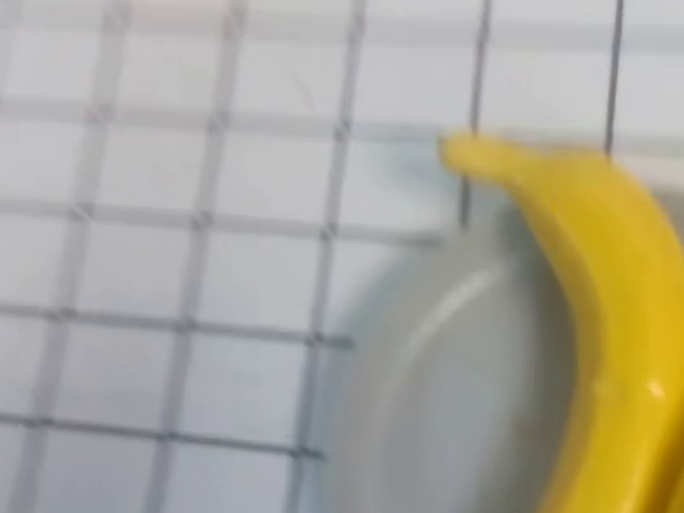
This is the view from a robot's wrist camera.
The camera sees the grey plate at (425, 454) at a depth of three hundred thirty-eight millimetres.
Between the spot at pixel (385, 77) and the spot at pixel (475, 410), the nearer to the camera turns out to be the spot at pixel (475, 410).
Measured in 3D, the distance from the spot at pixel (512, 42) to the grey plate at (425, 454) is one hundred fifty-nine millimetres.
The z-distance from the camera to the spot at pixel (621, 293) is two hundred ninety-six millimetres.
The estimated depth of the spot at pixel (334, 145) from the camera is three hundred eighty-seven millimetres.
